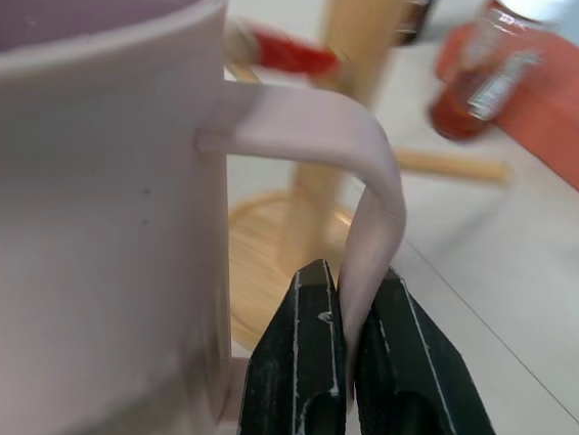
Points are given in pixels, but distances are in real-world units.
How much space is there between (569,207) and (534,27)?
154 millimetres

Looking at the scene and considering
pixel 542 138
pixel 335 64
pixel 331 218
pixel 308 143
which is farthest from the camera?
pixel 542 138

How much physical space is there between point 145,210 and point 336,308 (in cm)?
3.5

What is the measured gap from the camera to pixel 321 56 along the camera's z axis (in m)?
0.124

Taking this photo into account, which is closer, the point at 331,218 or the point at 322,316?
the point at 322,316

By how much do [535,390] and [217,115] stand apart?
27.9 centimetres

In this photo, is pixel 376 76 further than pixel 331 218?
No

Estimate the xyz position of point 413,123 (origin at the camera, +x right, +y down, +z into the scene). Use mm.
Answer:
(114, -87, 370)

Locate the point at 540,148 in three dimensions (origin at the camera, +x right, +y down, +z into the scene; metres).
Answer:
(0.230, -0.063, 0.363)

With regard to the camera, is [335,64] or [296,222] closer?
[335,64]

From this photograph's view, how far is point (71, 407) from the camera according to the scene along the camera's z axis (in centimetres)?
7.2

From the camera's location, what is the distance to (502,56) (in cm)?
30.7

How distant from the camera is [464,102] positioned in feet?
1.119

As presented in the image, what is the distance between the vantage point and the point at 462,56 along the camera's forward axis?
1.089 feet

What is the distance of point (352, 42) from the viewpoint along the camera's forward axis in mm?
129

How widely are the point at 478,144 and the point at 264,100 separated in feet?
1.144

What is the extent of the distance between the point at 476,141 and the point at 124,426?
0.370 meters

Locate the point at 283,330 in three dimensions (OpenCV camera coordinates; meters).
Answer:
(-0.001, 0.019, 0.067)

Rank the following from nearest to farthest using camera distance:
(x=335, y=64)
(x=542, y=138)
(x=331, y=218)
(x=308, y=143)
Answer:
1. (x=308, y=143)
2. (x=335, y=64)
3. (x=331, y=218)
4. (x=542, y=138)

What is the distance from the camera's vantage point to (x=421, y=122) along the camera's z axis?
37.2 cm

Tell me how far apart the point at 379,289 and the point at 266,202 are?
0.223m

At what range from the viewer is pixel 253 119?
0.210 ft

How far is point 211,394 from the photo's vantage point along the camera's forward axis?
9.7 cm
